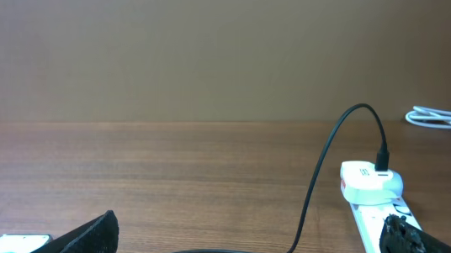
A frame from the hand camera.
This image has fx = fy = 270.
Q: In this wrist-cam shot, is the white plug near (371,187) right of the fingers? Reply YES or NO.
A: YES
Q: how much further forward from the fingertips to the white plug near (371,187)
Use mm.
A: Approx. 190 millimetres.
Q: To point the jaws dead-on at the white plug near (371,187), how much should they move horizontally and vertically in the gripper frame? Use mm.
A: Right by 141 millimetres, down by 124 millimetres.
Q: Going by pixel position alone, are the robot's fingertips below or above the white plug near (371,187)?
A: Below.
